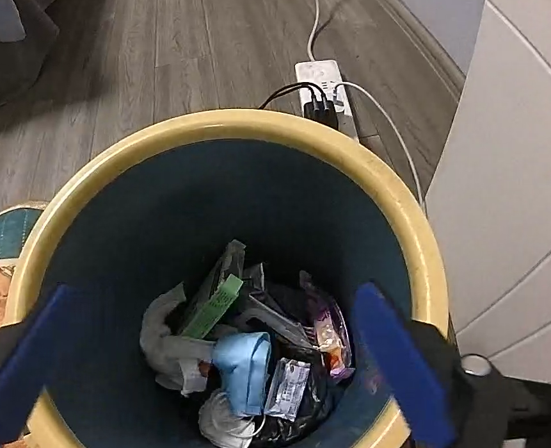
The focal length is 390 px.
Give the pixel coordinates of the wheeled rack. not in frame
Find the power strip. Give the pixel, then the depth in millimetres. x=317, y=74, 624mm
